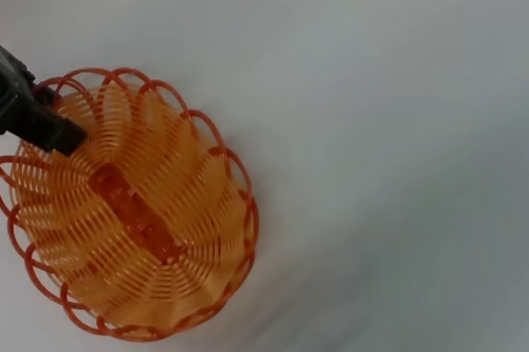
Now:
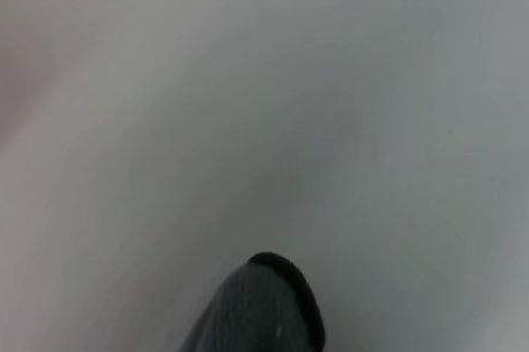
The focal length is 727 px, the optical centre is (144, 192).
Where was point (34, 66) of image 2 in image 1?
[349, 214]
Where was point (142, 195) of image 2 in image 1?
out of view
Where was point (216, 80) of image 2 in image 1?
[523, 264]
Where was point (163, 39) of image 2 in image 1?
[477, 215]
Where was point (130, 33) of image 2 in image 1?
[446, 203]
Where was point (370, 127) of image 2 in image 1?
out of view
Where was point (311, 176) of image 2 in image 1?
out of view
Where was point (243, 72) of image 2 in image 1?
out of view
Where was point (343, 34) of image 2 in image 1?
out of view
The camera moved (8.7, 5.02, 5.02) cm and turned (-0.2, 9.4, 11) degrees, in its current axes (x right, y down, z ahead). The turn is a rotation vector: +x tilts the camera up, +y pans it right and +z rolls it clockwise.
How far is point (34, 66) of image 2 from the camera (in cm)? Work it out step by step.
In image 1: (349, 214)
Lens distortion: small
Corrected for the turn = (349, 214) rotated by (0.2, -9.4, -11) degrees = (226, 184)
Disparity in x = 226 − 34 = 192 px
Pixels from centre = 226 − 144 = 82 px
Depth = (focal length × move right − pixels from centre × move ahead) / disparity = (727 × 8.7 − 82 × 5.02) / 192 = (6324.9 − 411.64) / 192 = 5913.26 / 192 = 30.8 cm
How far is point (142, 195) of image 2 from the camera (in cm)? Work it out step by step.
In image 1: out of view, so can't triangulate
Depth ≈ 29.8 cm
